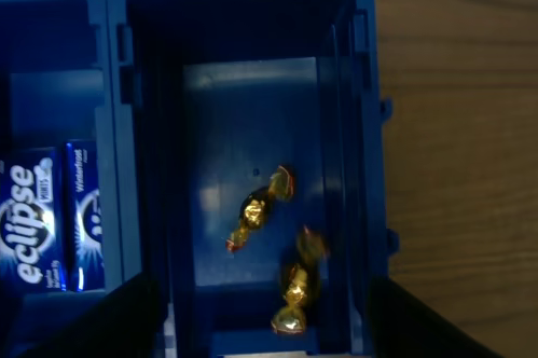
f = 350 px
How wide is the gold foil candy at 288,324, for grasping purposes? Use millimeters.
Approximately 18 millimeters.
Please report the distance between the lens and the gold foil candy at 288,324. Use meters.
The gold foil candy at 288,324 sits about 0.184 meters away.
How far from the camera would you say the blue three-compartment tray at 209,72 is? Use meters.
Approximately 0.209 meters.
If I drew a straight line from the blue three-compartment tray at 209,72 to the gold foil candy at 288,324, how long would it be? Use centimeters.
Estimated: 14.7 centimeters.
